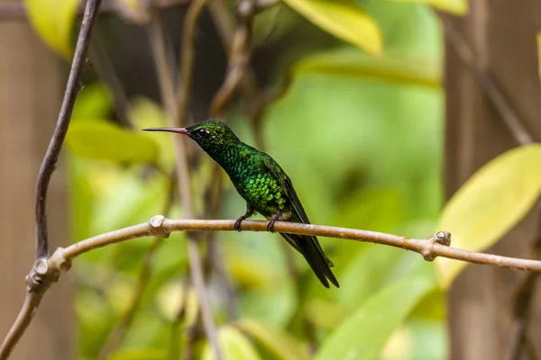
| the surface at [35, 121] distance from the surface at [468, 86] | 23.6 cm. |
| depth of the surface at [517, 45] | 52.9 cm. |
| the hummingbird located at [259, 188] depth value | 44.0 cm. |
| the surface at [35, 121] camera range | 60.6 cm. |
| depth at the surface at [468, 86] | 55.1 cm. |
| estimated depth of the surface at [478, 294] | 55.1 cm. |
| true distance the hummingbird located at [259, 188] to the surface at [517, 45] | 16.7 cm. |
